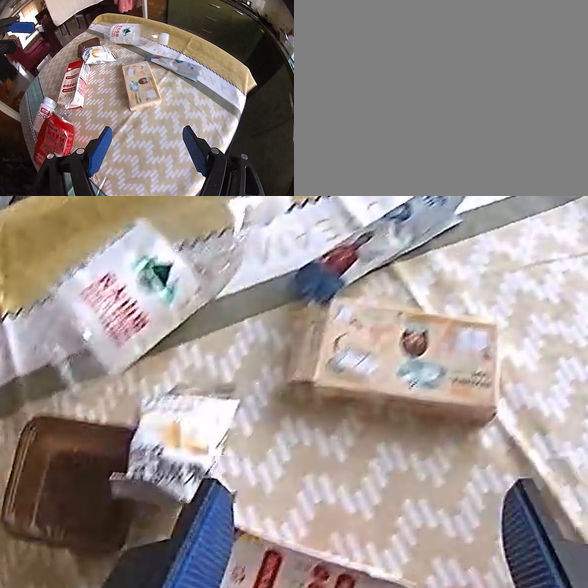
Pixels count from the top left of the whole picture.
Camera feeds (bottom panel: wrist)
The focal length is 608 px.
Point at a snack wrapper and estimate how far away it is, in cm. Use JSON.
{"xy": [177, 443], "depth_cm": 27.2}
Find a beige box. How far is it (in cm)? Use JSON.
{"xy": [401, 364], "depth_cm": 33.5}
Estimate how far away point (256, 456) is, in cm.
31.5
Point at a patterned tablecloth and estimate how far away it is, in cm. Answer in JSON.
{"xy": [567, 331], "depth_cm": 36.7}
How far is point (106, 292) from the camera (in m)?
0.297
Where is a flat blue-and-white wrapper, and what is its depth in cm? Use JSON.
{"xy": [381, 236], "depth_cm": 36.3}
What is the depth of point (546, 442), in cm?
32.6
